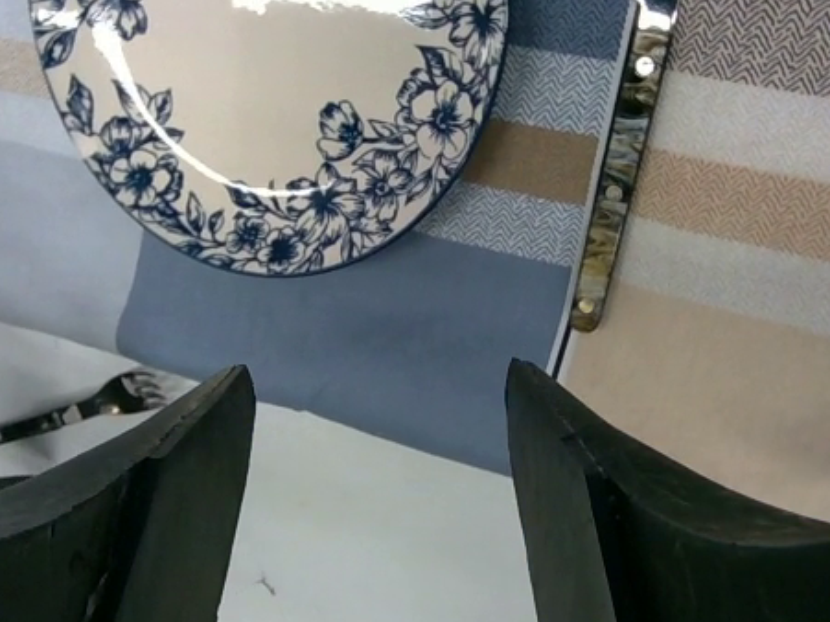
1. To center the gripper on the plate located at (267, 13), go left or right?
Left
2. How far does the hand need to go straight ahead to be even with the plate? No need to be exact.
~19 centimetres
